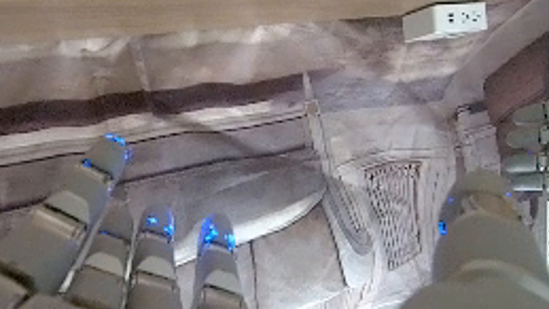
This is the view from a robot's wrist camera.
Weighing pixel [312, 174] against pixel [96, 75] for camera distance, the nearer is pixel [96, 75].
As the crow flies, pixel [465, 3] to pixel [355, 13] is 23.4 cm.
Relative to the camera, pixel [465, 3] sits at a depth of 96.9 cm.
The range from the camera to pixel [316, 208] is 82.5 cm.
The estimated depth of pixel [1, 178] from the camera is 54.6 cm.
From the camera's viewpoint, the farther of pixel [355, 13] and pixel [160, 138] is pixel [355, 13].
